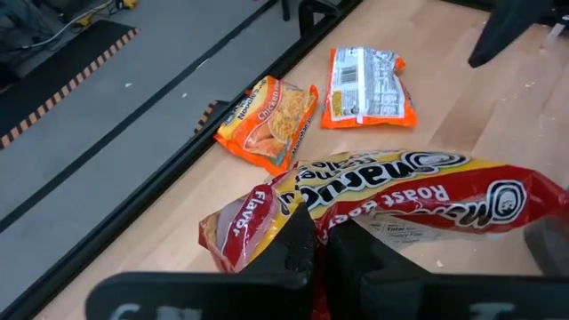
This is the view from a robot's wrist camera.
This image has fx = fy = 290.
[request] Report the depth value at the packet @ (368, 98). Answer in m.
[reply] It's roughly 0.39 m from the lens.
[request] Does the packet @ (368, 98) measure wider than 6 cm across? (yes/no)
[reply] Yes
